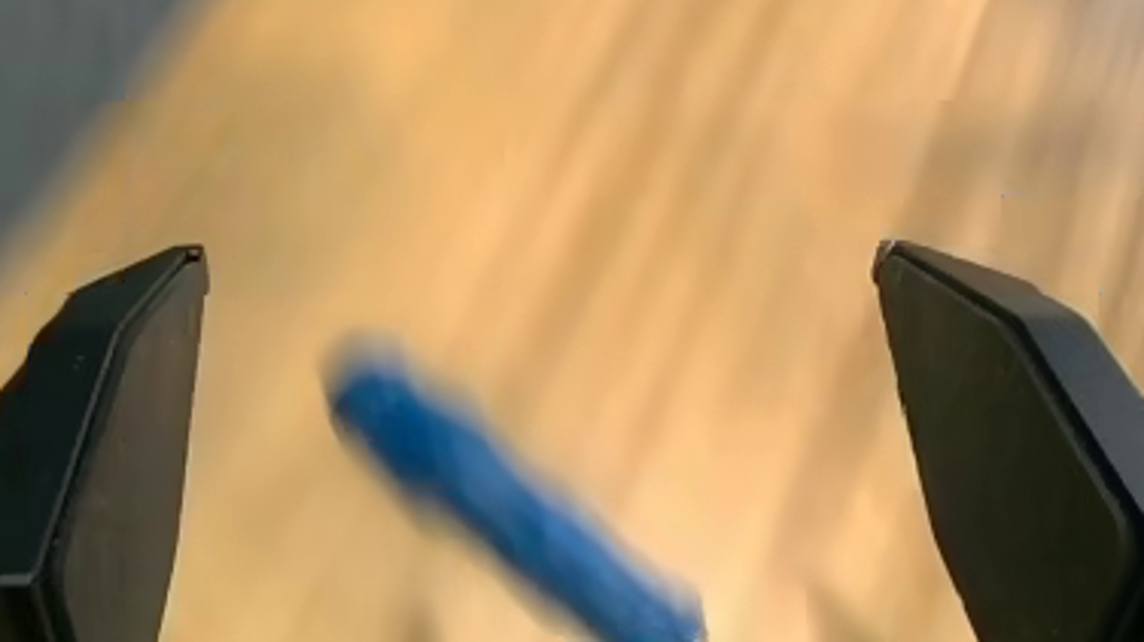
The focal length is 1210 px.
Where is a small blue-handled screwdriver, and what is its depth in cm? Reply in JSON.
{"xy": [424, 436], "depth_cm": 22.8}
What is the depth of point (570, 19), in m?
0.29
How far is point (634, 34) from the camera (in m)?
0.29
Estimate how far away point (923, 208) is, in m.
0.26
